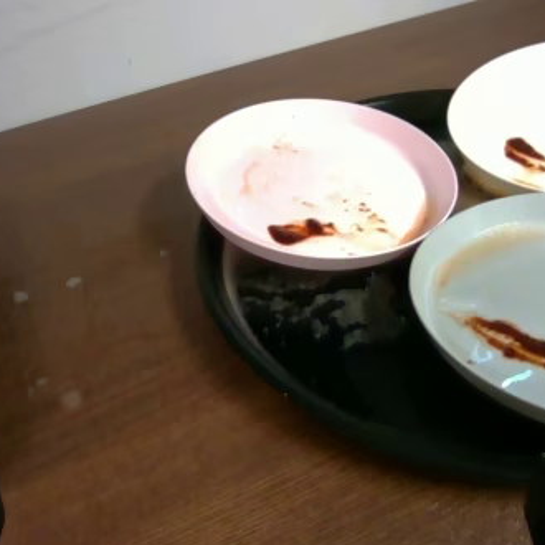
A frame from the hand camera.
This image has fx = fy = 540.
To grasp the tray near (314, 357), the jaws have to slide right.
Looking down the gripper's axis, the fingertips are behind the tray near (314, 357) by 17.6 cm.
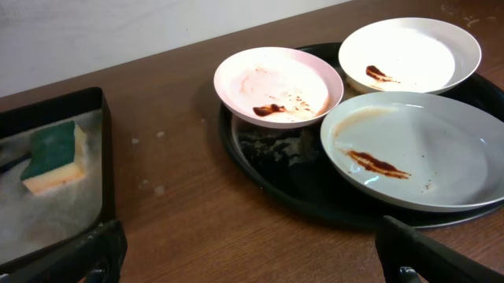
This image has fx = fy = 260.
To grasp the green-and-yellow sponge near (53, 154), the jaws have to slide left.
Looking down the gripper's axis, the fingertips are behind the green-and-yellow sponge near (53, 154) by 19.5 cm.
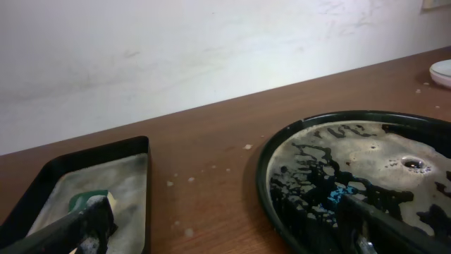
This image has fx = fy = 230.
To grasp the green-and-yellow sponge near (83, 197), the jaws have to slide left.
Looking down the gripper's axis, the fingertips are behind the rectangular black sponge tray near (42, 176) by 24.0 cm.
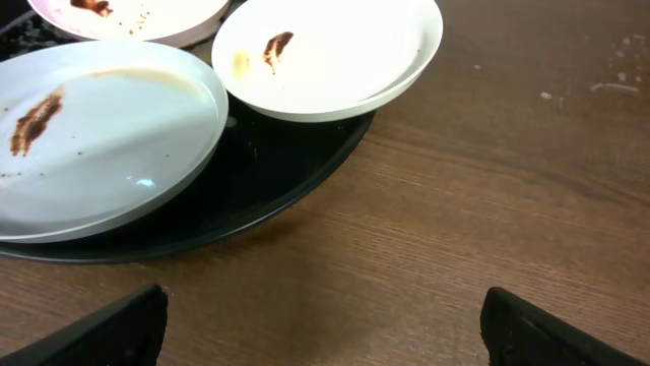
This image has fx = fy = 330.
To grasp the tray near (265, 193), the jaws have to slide left.
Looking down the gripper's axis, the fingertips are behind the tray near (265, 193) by 12.4 cm.
